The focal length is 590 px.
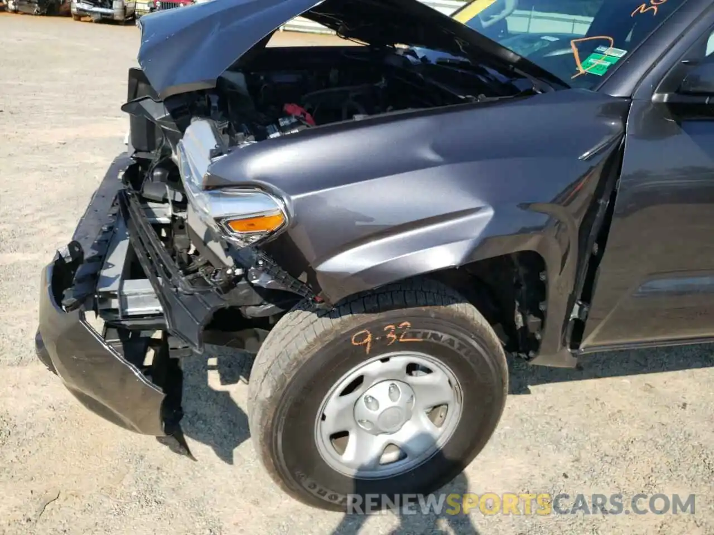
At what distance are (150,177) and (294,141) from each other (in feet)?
4.54

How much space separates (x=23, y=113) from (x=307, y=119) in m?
6.00

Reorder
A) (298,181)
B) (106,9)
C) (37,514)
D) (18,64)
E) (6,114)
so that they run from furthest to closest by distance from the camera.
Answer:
(106,9) > (18,64) > (6,114) > (37,514) > (298,181)

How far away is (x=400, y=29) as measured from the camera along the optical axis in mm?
2672

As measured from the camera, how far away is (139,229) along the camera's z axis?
8.45 feet

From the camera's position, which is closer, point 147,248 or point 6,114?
point 147,248

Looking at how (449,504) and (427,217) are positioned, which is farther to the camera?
(449,504)

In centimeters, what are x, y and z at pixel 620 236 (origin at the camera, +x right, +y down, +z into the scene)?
(95, -11, 213)

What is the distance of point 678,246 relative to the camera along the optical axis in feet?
7.38

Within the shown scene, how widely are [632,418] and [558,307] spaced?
109 cm

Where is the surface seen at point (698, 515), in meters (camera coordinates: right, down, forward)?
(1.39, 1.01, 2.40)

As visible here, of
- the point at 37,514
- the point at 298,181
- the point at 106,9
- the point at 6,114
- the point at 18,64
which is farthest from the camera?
the point at 106,9

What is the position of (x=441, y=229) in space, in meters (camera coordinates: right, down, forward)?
(0.27, -0.12, 1.86)

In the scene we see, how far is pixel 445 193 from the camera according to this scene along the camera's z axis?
6.10 feet

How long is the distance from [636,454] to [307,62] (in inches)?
106

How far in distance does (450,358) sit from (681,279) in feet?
3.34

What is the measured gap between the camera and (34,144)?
20.0ft

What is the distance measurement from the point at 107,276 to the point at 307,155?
1.06 m

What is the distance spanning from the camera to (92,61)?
36.7 ft

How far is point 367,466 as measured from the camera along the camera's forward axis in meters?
2.30

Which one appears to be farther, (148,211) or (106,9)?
(106,9)

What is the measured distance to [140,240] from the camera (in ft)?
8.27

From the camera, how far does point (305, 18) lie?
114 inches
